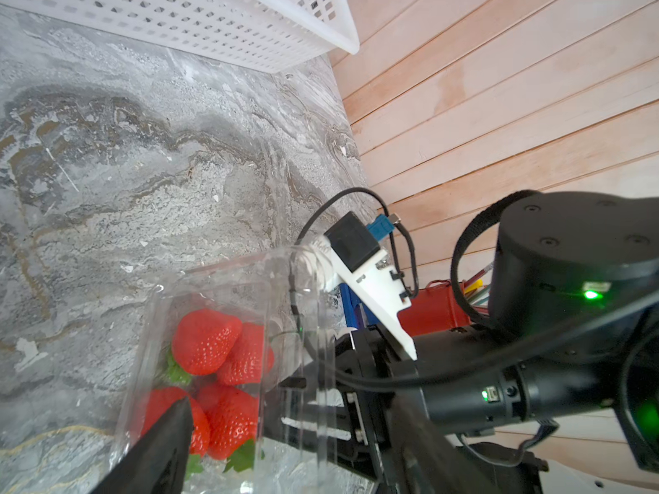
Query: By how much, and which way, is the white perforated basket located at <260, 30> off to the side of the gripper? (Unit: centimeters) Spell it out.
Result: Left by three centimetres
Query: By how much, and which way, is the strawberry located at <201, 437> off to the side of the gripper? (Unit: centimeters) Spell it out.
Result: Left by five centimetres
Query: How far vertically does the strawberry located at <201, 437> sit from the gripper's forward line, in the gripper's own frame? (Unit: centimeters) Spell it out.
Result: Down by seven centimetres
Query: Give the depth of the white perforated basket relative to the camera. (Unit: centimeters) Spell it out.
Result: Twenty-five centimetres
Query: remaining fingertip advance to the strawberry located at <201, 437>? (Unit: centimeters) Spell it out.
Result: Three centimetres
